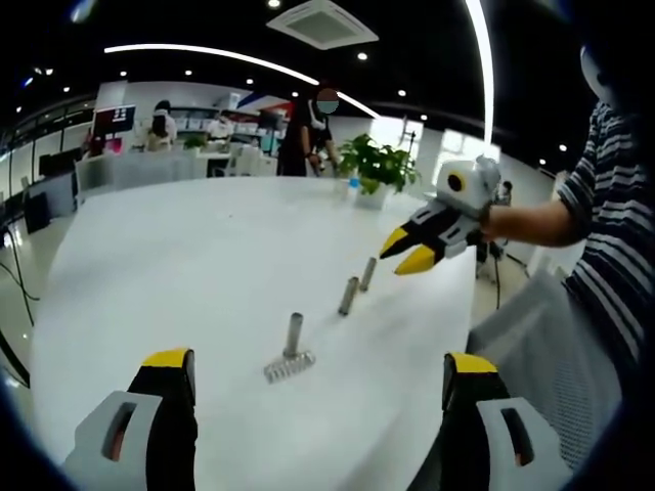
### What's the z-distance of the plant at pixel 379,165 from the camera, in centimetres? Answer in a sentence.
I'd estimate 86.4 cm.

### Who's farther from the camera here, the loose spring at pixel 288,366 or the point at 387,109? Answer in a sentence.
It would be the point at 387,109.

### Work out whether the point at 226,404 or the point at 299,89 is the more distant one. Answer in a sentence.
The farther one is the point at 299,89.

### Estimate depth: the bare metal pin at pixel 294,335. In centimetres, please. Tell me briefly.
19.1 cm from the camera.

